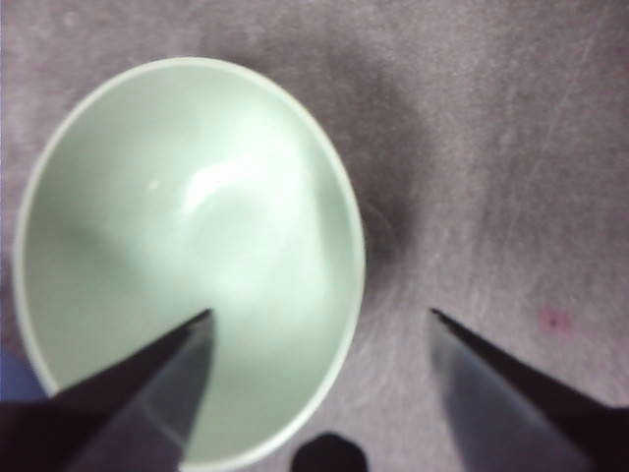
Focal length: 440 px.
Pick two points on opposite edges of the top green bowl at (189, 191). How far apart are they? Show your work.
Physical span ~ 12.5 cm
Opposite edges: (37, 166), (348, 344)
Apparent span = sqrt((348 - 37)**2 + (344 - 166)**2) = 358 px
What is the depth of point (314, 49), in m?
0.196
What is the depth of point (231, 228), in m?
0.201
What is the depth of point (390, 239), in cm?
18.4
